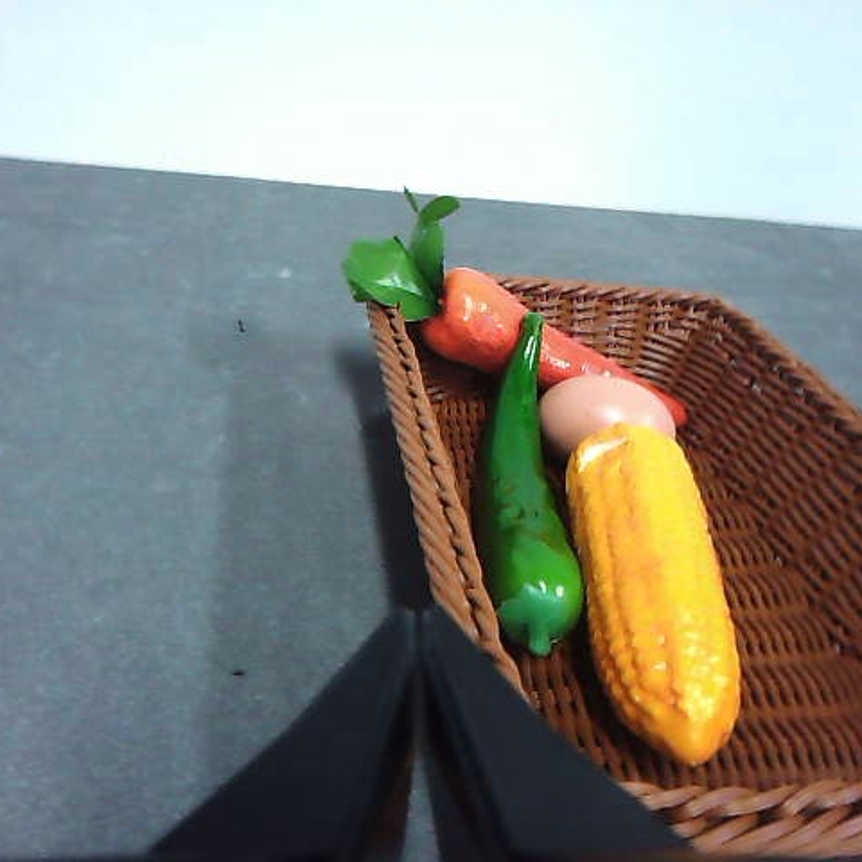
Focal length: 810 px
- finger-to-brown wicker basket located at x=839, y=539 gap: 256 mm.
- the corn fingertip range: 142 mm.
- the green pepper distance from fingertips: 174 mm.
